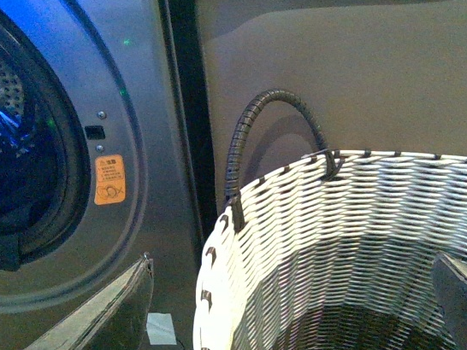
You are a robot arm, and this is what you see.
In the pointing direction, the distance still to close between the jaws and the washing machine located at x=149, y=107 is 257 millimetres.
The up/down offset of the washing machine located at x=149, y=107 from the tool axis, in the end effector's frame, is 31 millimetres down.
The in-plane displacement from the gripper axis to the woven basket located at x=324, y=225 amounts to 74 millimetres right and 179 millimetres down.
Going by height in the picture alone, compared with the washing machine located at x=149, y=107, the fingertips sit lower.
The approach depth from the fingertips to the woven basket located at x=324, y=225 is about 260 millimetres.
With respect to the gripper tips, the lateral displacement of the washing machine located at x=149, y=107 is 115 millimetres left.
